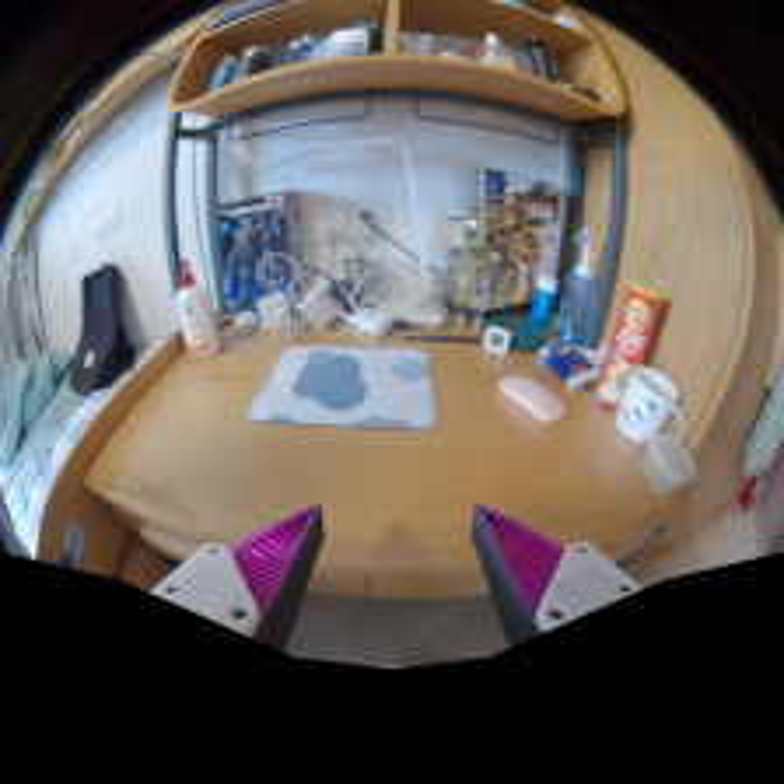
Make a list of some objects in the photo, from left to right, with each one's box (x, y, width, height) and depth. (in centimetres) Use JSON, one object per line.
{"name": "white pump bottle", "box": [175, 259, 45, 98], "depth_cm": 50.7}
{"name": "grey mouse pad", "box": [248, 346, 186, 84], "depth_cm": 46.6}
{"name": "white power strip", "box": [340, 308, 52, 28], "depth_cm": 58.9}
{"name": "small white digital clock", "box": [483, 326, 28, 28], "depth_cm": 56.6}
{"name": "pink computer mouse", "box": [497, 378, 67, 46], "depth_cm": 41.7}
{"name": "clear spray bottle", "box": [560, 231, 35, 115], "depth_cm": 51.9}
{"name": "red chip can", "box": [595, 284, 70, 122], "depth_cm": 32.3}
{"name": "white mug", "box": [616, 364, 70, 80], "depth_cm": 31.8}

